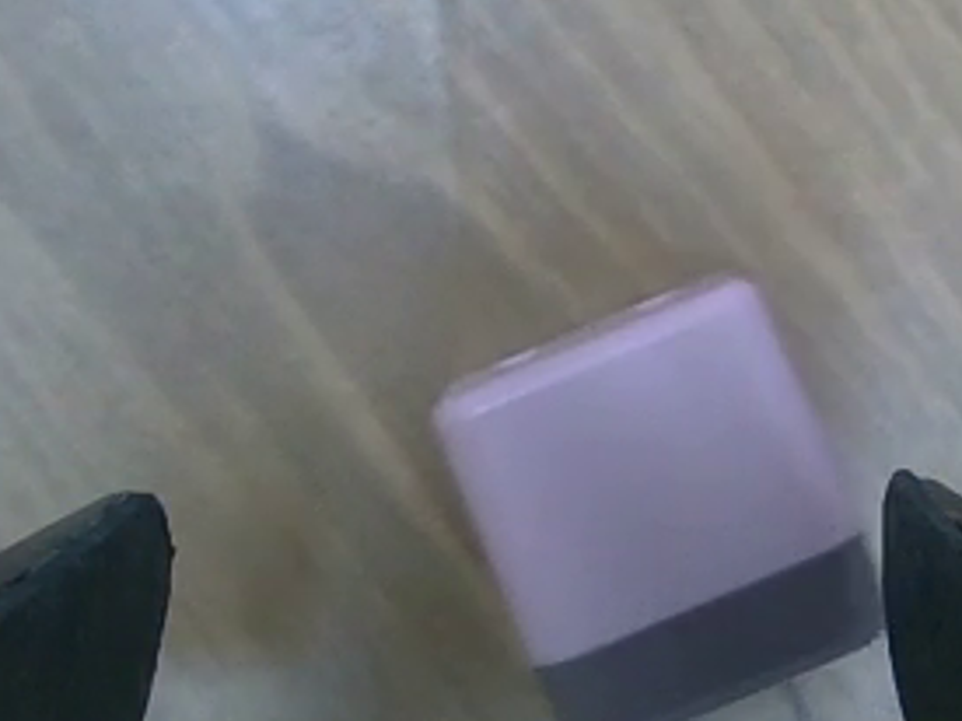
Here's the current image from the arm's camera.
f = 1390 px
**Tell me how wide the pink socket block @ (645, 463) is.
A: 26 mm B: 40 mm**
B

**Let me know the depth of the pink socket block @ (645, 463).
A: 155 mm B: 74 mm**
A

